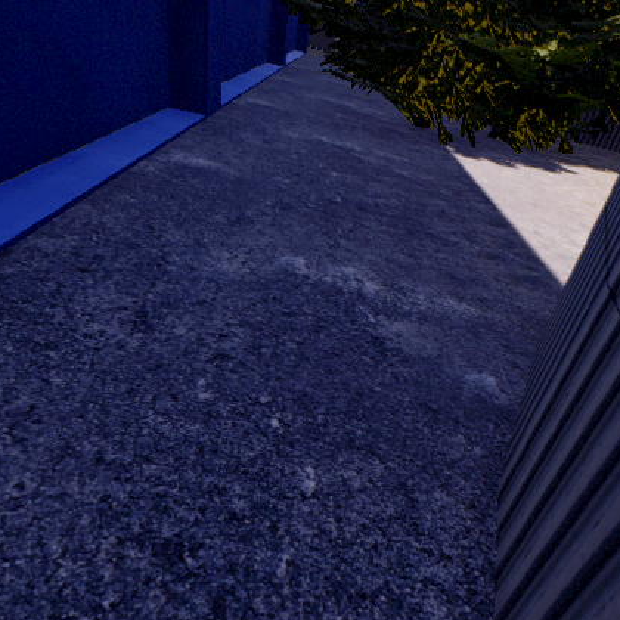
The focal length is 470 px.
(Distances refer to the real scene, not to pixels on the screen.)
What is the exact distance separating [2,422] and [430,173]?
20.6 feet

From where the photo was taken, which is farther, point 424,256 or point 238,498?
point 424,256

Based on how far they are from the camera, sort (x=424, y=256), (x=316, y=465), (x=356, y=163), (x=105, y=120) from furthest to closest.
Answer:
(x=356, y=163)
(x=105, y=120)
(x=424, y=256)
(x=316, y=465)

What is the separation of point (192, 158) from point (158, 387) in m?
3.81

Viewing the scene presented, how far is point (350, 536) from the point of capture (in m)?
1.61

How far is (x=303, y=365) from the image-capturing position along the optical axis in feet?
8.08

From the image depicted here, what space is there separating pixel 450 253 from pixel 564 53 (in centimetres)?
604

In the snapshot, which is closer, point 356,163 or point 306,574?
point 306,574

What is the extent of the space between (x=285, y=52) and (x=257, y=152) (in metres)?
11.8

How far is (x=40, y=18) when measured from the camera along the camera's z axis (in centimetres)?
408

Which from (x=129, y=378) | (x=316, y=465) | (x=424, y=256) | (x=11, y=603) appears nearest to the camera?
(x=11, y=603)

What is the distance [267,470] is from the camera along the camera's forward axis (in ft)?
6.02

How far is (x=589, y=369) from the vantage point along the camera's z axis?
1.31 meters

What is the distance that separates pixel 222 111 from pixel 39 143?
4.24 metres

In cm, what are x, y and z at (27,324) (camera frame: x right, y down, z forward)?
(-133, 9, 247)

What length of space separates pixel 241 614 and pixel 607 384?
123cm

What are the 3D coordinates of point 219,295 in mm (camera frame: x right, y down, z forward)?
(-526, -68, 2961)

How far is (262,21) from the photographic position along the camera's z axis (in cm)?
1398

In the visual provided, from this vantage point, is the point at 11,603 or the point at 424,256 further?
the point at 424,256

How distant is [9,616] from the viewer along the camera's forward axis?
1310 mm

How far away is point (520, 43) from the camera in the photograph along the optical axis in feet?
28.7

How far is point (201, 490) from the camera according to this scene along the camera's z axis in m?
1.72

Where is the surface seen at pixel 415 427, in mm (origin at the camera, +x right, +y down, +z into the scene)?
(506, 561, 2149)
